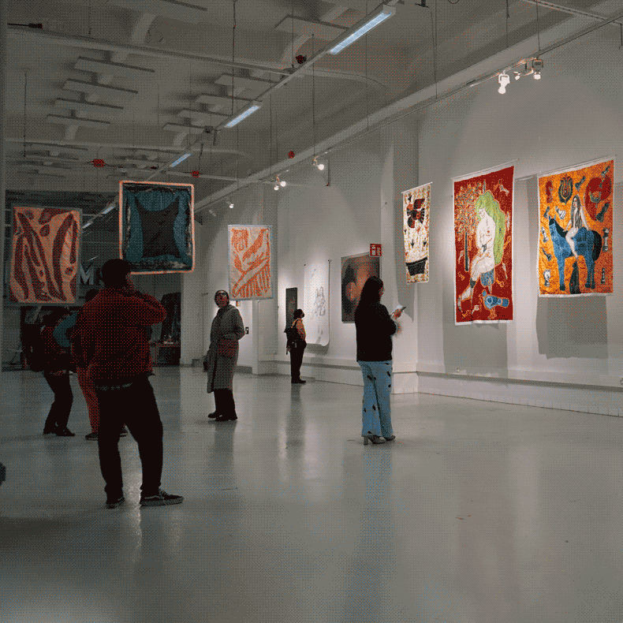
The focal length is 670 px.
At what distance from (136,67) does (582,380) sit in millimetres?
8917

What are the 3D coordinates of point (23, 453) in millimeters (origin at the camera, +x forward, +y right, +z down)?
(6629, -2865, 1415)

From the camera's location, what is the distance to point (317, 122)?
16.0m

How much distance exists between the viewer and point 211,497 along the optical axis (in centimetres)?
477

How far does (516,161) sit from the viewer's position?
10.4 meters

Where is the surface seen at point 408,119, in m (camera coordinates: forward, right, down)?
(13.05, 1.89, -3.76)

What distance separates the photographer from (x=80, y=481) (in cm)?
533

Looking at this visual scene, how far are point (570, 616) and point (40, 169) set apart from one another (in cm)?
1935

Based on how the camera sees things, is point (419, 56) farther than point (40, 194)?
No

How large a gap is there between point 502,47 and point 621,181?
329 cm

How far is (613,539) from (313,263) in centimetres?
1330

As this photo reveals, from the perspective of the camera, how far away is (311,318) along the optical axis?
54.9 ft

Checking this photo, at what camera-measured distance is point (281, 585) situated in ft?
10.1

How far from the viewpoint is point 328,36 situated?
10.9 metres

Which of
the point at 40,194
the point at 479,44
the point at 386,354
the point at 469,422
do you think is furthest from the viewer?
the point at 40,194

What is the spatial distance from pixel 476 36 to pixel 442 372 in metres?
5.79

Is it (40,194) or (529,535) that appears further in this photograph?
(40,194)

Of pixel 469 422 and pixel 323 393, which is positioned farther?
pixel 323 393

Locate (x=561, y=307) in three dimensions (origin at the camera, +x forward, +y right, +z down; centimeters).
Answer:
(954, 358, -5)

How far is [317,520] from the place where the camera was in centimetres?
416

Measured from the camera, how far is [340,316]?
50.8 ft

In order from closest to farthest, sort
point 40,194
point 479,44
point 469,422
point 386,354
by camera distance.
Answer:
point 386,354 → point 469,422 → point 479,44 → point 40,194

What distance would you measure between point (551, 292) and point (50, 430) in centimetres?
695
